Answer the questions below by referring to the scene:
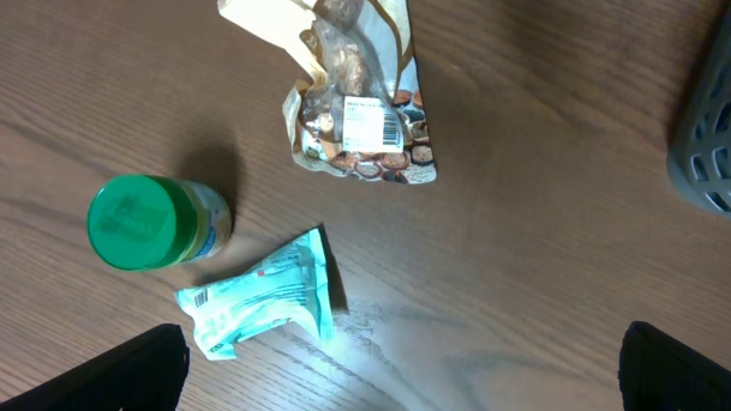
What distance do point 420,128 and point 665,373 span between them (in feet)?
0.871

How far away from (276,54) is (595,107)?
268 mm

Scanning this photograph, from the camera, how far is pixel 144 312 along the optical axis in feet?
1.134

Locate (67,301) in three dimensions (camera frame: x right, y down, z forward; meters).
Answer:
(-0.271, 0.088, 0.355)

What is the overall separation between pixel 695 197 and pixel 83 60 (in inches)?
20.63

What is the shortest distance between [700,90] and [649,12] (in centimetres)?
7.5

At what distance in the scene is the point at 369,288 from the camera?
322 mm

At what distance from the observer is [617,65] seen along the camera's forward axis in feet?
1.004

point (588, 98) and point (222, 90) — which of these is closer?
point (588, 98)

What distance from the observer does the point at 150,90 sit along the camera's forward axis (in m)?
0.353

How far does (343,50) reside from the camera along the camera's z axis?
28.7cm

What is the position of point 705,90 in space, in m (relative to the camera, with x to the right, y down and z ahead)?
(0.246, -0.083, 0.276)

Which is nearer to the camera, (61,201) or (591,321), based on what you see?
(591,321)

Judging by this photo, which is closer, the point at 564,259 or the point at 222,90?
the point at 564,259

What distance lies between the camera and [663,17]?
0.995 feet

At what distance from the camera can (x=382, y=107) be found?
29.9cm

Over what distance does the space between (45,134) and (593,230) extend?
0.490m

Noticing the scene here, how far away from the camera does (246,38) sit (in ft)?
1.128

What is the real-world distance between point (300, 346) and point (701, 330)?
1.035 feet

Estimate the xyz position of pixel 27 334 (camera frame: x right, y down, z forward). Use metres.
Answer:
(-0.311, 0.119, 0.359)

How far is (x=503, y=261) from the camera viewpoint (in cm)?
31.0
